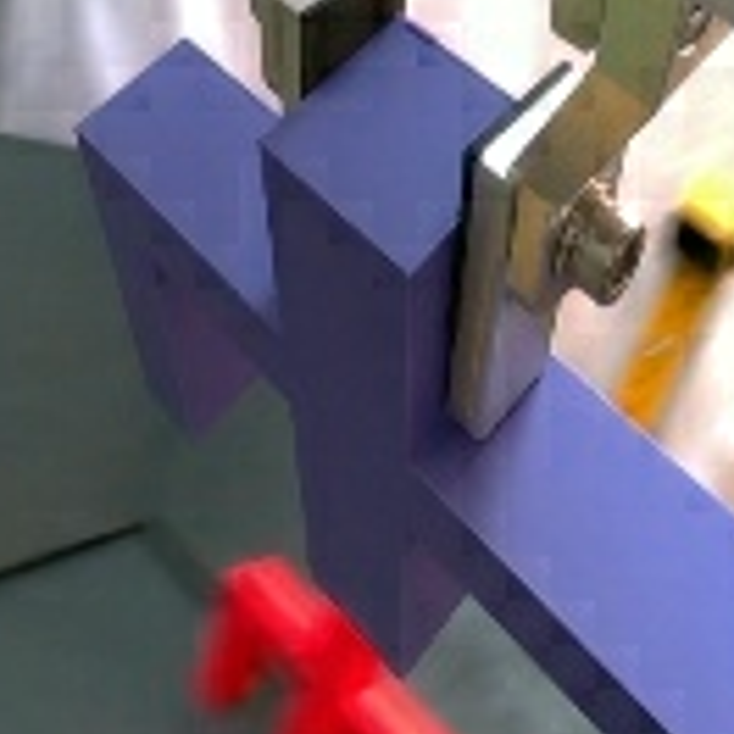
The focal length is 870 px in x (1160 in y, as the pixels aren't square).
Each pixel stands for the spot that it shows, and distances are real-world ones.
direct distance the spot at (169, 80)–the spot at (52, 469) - 16.1 in
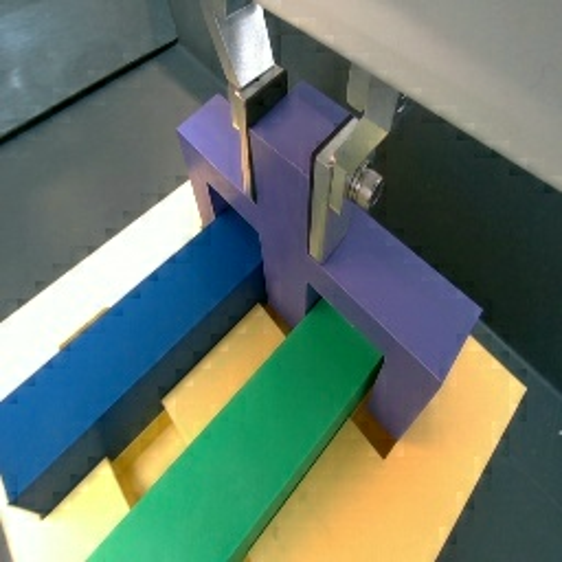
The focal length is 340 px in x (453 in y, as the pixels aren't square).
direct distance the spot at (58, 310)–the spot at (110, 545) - 4.9 in
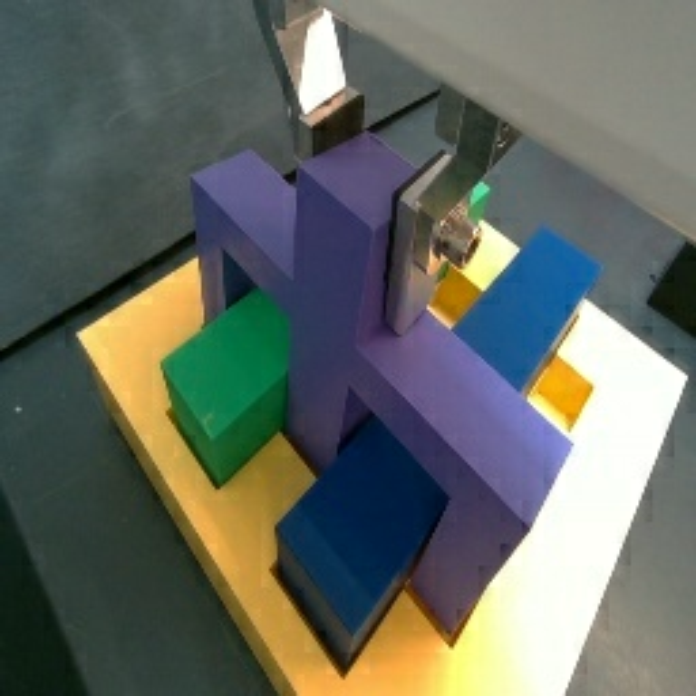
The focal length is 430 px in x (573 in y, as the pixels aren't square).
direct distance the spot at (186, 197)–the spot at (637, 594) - 13.6 in
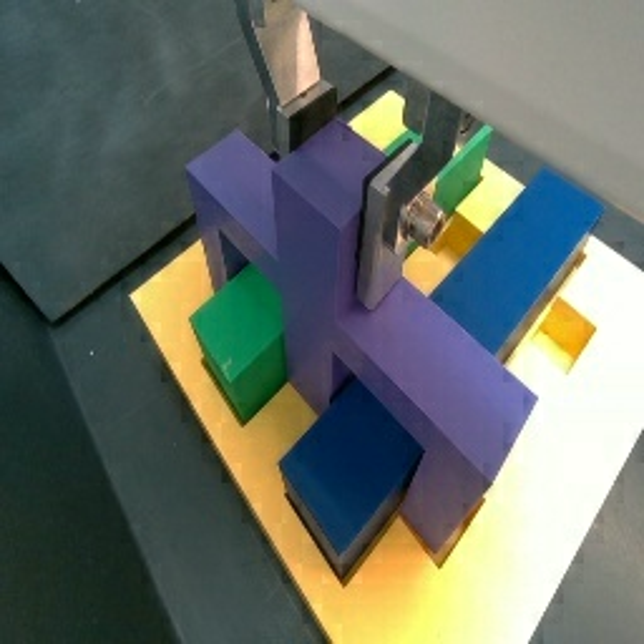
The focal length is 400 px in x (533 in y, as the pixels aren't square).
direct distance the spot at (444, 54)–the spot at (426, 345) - 3.2 in
